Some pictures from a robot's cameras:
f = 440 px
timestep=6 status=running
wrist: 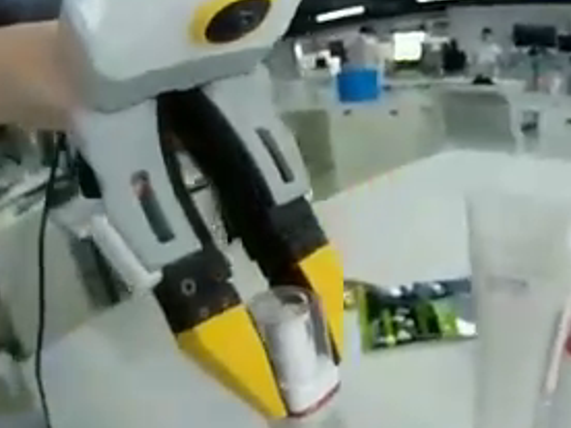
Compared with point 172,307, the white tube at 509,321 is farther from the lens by 58 millimeters.
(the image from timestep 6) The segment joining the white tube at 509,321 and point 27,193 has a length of 1592 millimeters.
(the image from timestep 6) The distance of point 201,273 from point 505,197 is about 143 millimeters.
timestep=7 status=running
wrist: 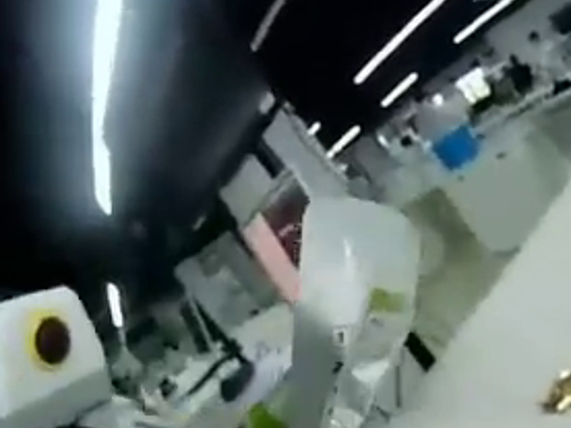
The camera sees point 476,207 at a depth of 2773 millimeters.
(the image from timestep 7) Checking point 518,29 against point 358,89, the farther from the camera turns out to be point 358,89.
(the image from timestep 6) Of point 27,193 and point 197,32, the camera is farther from point 27,193.
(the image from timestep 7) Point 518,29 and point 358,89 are 2059 millimeters apart.
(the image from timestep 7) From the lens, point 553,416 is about 332 millimeters away.
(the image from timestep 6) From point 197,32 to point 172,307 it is 88 millimeters.
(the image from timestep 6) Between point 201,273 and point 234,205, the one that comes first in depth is point 201,273.
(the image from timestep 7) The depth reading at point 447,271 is 3487 millimeters.
